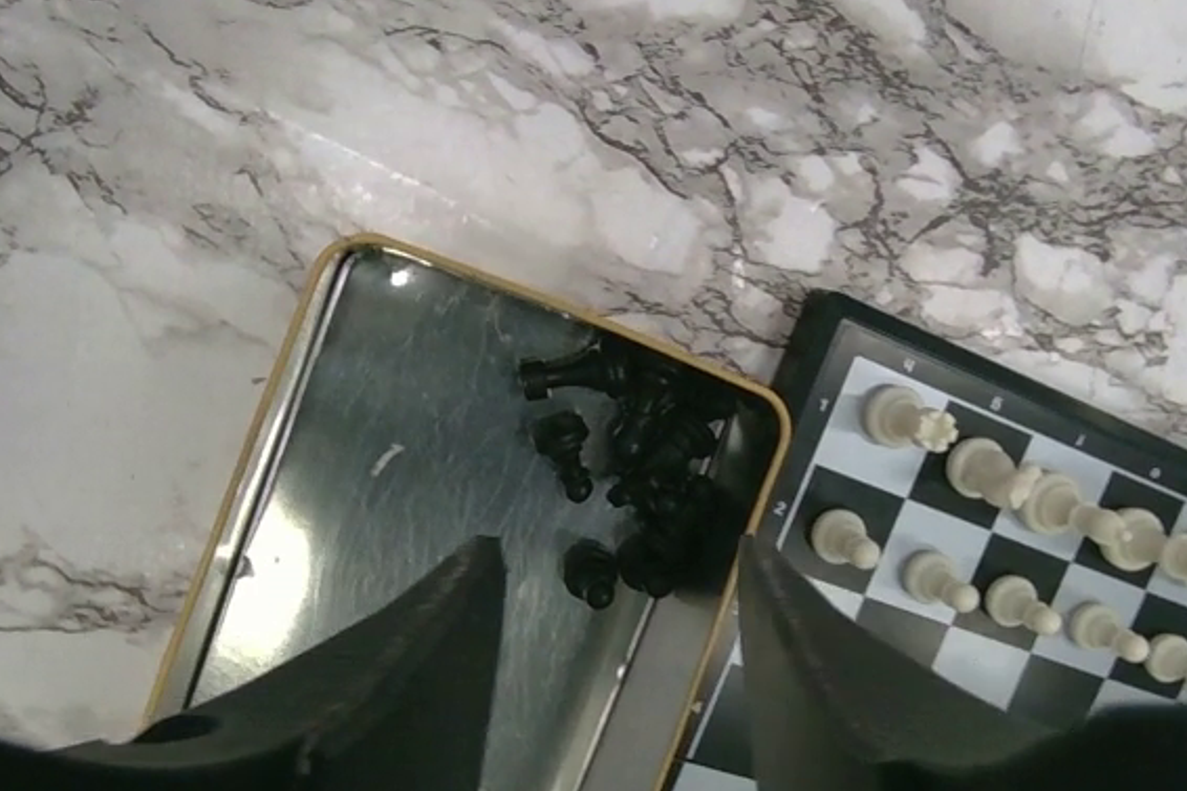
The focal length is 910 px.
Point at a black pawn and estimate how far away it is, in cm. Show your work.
Position in the image: (558, 431)
Opposite edges: (553, 414), (582, 499)
Size in the image = √((582 - 553)² + (499 - 414)²) = 90 px
Physical size ≈ 2.5 cm
Depth = focal length × physical size / size in the image = 910 × 2.5 / 90 = 25.3 cm
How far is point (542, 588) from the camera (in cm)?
26.3
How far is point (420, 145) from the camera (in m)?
0.235
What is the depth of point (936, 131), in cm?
26.6
